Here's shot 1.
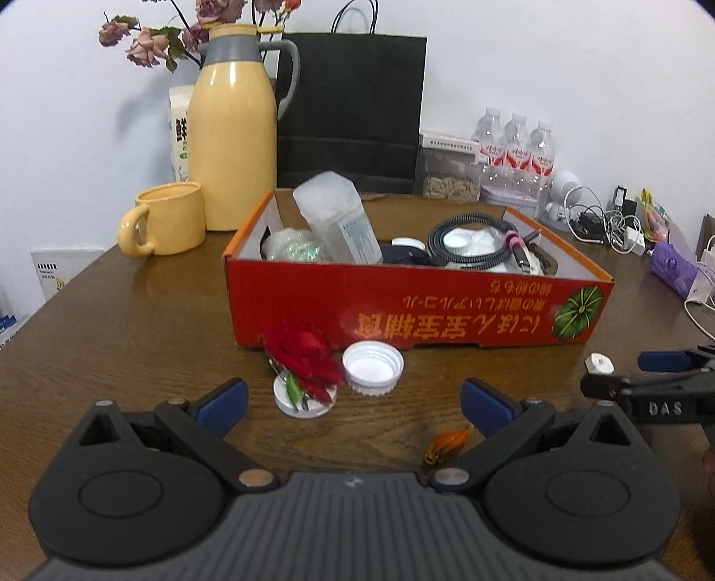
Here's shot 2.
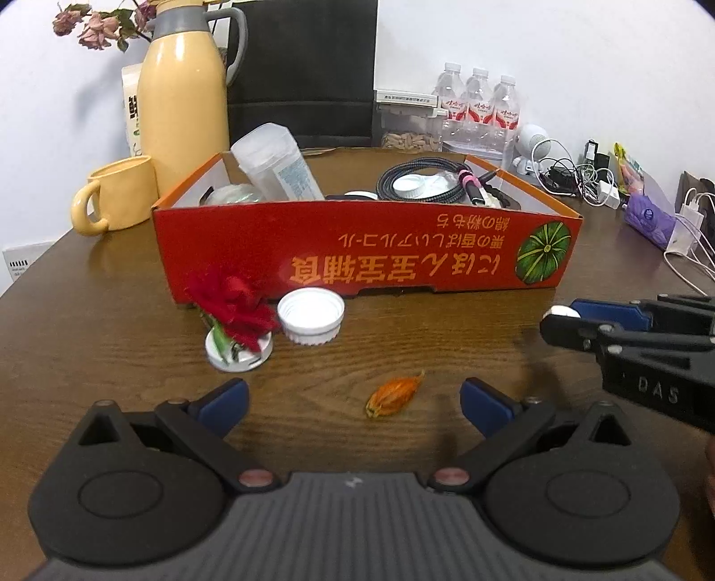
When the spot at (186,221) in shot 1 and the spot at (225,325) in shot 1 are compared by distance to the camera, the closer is the spot at (225,325) in shot 1.
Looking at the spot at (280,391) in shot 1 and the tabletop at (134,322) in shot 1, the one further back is the tabletop at (134,322) in shot 1.
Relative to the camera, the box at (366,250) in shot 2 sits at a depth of 213 mm.
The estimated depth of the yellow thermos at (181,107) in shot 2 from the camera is 348 mm.
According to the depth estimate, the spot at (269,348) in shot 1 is 182 mm from the camera.
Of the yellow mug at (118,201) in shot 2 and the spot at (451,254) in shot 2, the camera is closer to the spot at (451,254) in shot 2.
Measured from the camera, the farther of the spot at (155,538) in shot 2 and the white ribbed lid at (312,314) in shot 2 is the white ribbed lid at (312,314) in shot 2.
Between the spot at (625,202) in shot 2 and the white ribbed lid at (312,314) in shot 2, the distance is 843 mm.
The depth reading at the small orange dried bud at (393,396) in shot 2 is 161 mm.
